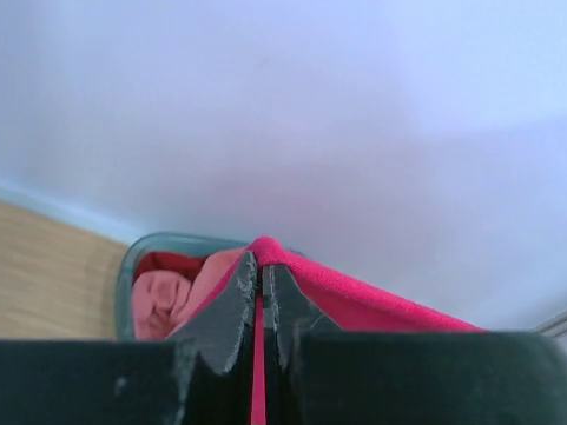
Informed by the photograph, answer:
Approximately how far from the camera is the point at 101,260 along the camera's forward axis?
0.727 m

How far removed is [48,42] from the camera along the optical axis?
0.555 meters

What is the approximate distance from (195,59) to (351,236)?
1.288ft

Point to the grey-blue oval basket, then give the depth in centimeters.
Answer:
[126, 276], 64.9 centimeters

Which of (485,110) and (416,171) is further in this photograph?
(416,171)

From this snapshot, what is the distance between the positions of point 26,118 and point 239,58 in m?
0.317

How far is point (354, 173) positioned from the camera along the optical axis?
0.698 m

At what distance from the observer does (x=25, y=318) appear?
2.008ft

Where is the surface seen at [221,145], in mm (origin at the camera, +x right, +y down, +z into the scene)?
(-90, -96, 662)

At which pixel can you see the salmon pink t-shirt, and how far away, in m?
(172,300), 0.667 m

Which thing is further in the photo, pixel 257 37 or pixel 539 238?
pixel 539 238

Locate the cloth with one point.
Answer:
[367, 304]

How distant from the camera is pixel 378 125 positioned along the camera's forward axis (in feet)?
2.089

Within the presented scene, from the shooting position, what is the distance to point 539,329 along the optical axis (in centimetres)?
99.2

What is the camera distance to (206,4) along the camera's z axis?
1.715ft

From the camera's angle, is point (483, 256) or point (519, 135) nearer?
point (519, 135)

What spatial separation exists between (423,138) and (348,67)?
6.23 inches

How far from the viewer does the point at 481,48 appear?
0.556m

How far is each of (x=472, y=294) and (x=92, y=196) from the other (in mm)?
725

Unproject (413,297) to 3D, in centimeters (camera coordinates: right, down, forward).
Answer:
(25.6, 16.7, 92.1)
